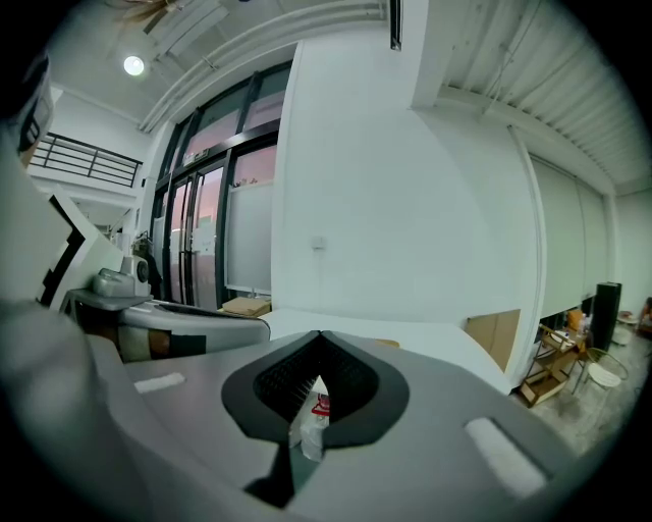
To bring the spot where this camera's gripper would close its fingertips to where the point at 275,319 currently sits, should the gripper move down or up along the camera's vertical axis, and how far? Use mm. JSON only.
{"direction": "down", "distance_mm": 323}

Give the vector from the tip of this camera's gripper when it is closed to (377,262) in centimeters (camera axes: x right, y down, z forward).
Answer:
(33.9, -2.8, 83.8)

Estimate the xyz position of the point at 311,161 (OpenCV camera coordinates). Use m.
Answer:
(-0.103, -0.726, 1.039)

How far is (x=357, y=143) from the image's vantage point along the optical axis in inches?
37.34

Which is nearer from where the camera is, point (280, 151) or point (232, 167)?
point (280, 151)

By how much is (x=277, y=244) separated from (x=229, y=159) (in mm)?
1500

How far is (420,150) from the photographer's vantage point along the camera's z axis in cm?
83.9

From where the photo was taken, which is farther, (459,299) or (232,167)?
(232,167)

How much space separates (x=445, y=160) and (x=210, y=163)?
9.037 ft

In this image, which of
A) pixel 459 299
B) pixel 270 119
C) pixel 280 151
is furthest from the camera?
pixel 270 119

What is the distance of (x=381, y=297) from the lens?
0.939 meters

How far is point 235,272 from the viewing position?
5.394 ft

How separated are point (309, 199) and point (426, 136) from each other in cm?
99.4

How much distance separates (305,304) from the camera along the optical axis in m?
1.072

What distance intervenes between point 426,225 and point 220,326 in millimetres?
1079

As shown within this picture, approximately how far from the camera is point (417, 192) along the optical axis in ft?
2.835

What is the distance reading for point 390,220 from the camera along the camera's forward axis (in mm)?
916

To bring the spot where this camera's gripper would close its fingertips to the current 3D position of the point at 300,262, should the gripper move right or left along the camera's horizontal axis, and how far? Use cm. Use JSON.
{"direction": "left", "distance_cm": 17.0}

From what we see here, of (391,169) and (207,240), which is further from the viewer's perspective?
(207,240)

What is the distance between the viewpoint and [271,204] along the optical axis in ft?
4.879

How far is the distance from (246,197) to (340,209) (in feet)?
4.040

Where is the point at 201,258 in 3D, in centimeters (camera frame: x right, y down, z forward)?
(-170.4, -0.2, 178.7)

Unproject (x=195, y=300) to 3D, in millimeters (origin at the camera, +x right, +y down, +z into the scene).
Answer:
(-1955, 627, 1871)

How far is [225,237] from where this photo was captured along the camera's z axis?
5.394 ft

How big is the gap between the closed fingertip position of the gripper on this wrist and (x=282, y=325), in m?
0.806

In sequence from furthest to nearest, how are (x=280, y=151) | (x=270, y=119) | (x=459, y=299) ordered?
(x=270, y=119) > (x=280, y=151) > (x=459, y=299)

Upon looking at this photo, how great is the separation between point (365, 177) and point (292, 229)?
61.9cm
